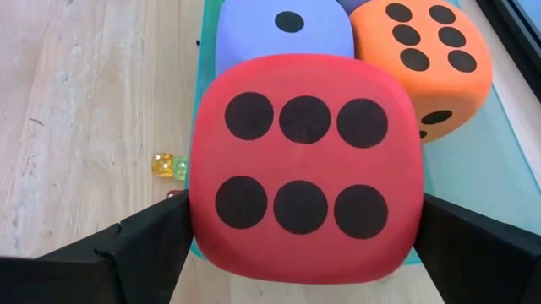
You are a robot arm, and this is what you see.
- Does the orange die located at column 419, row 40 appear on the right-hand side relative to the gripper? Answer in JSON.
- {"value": true}
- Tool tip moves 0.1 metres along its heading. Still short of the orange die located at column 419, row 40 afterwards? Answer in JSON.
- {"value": false}
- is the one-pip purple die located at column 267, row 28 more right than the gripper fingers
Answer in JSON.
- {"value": false}
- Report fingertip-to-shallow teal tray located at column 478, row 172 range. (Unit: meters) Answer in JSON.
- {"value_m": 0.188}
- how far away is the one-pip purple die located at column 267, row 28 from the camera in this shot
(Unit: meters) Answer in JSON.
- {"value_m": 0.148}
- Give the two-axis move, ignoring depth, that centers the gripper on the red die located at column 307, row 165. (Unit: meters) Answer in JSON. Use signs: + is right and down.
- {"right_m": 0.001, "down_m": -0.021}
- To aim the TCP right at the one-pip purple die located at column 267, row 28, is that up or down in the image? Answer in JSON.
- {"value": "up"}
